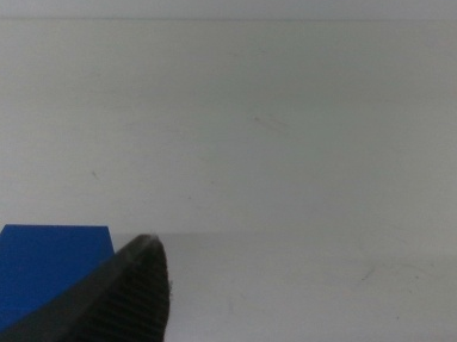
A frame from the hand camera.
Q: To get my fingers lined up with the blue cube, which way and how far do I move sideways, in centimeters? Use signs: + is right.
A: -12.9
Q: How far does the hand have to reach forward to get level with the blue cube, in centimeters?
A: 11.2
